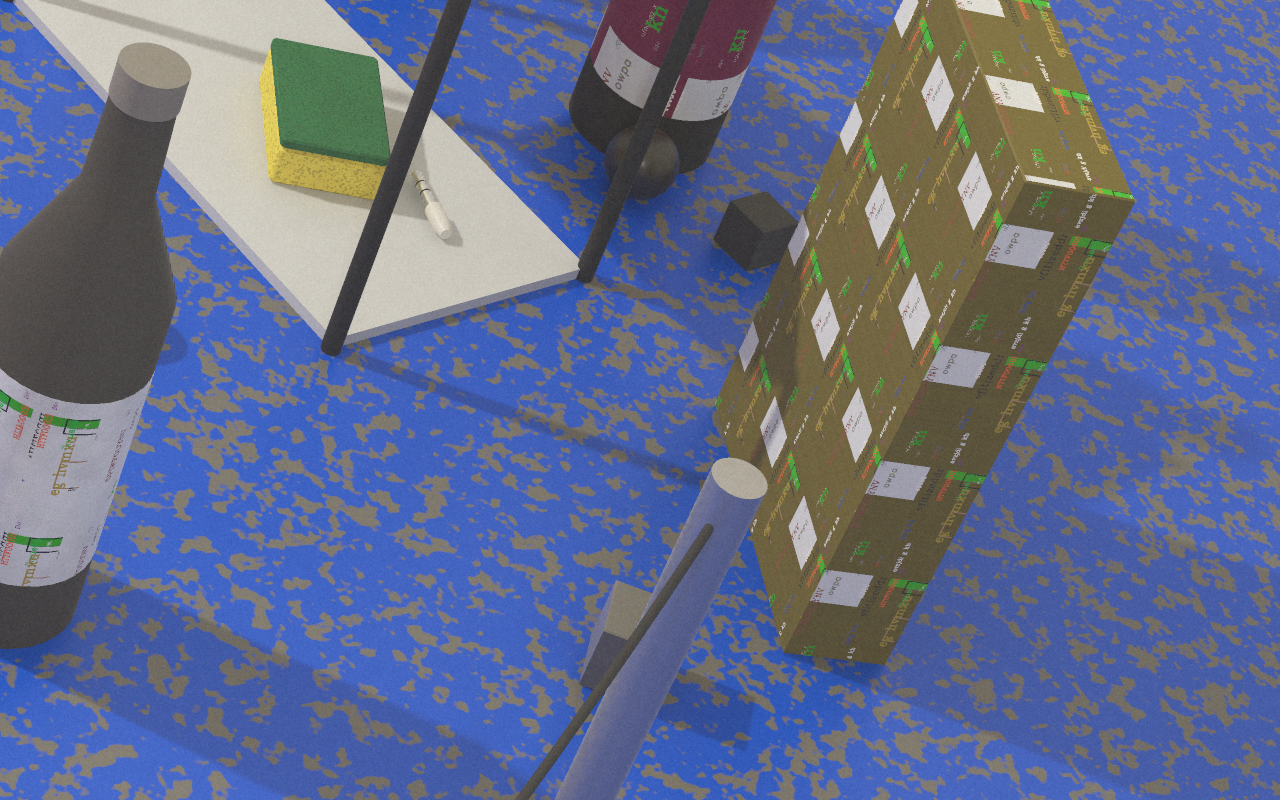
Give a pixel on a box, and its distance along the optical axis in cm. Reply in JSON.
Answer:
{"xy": [917, 312], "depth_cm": 162.2}

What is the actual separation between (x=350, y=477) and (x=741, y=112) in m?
0.470

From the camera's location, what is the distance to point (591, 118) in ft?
6.528

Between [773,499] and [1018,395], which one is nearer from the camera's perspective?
[1018,395]

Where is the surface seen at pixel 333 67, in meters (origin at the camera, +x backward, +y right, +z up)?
(-1.900, -0.168, 0.183)

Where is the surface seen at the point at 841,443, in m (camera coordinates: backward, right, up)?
(-1.685, 0.098, -0.021)

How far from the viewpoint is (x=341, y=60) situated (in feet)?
6.258

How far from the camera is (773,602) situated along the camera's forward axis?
173.7cm

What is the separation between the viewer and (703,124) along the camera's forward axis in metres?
1.982

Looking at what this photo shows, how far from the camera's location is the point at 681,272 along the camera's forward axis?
1.931 metres

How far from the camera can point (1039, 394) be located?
1959mm

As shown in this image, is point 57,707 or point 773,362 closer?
point 57,707

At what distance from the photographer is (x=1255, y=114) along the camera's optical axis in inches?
89.85

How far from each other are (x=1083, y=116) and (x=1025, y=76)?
0.110 feet

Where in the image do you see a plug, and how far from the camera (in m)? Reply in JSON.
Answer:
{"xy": [432, 207], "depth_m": 1.870}

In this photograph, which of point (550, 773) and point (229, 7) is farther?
point (229, 7)

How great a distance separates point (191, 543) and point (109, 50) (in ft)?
1.233

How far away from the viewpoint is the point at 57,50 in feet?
6.200

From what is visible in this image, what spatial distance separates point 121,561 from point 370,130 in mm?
353
